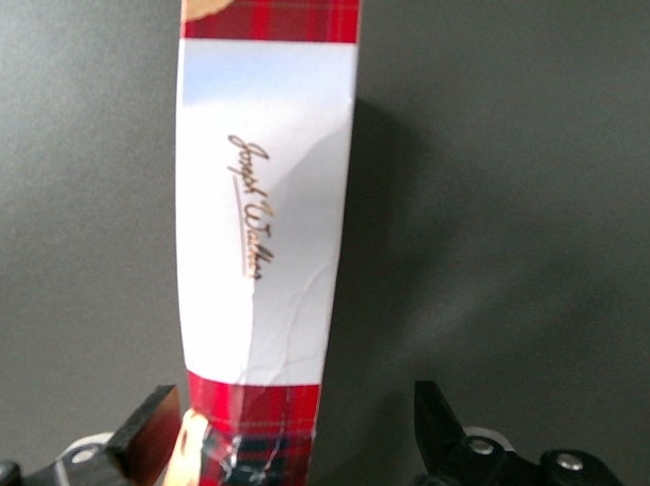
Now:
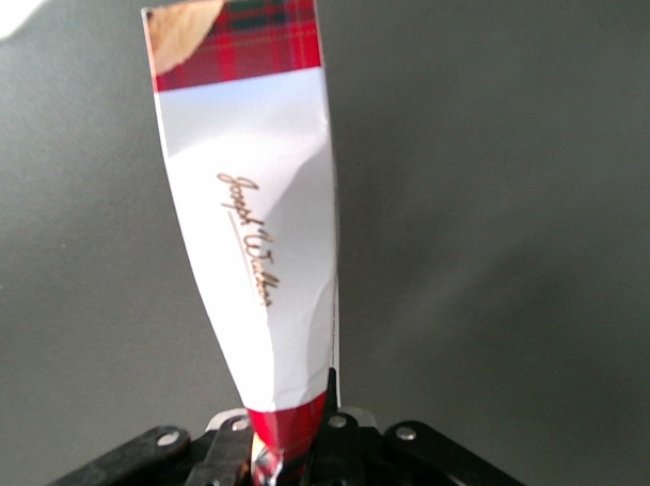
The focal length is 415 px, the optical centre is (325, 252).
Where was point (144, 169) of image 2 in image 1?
[104, 148]
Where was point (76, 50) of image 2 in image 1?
[33, 13]
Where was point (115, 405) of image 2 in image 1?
[63, 412]
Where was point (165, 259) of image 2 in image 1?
[124, 249]
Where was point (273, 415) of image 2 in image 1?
moved
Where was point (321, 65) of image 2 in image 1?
moved
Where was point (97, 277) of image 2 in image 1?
[49, 268]
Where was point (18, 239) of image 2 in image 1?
out of view
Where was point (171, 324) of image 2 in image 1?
[127, 323]
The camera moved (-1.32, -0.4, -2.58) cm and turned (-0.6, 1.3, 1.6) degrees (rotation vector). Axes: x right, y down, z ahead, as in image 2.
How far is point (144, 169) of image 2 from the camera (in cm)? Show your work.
Match in image 1: (104, 148)
Lens distortion: small
Without the rotation = (104, 148) rotated by (0.6, -1.3, -1.6) degrees = (88, 148)
Disparity in x = 88 − 144 = -56 px
Pixels from centre = 88 − 325 = -237 px
Depth = (focal length × move right − pixels from centre × move ahead) / disparity = (415 × (-1.32) − (-237) × (-2.58)) / (-56) = (-547.8 − 611.46) / (-56) = -1159.26 / (-56) = 20.7 cm
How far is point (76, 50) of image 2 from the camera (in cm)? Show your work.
Match in image 1: (33, 13)
Lens distortion: small
Without the rotation = (33, 13) rotated by (0.6, -1.3, -1.6) degrees = (10, 12)
Disparity in x = 10 − 76 = -66 px
Pixels from centre = 10 − 325 = -315 px
Depth = (focal length × move right − pixels from centre × move ahead) / disparity = (415 × (-1.32) − (-315) × (-2.58)) / (-66) = (-547.8 − 812.7) / (-66) = -1360.5 / (-66) = 20.6 cm
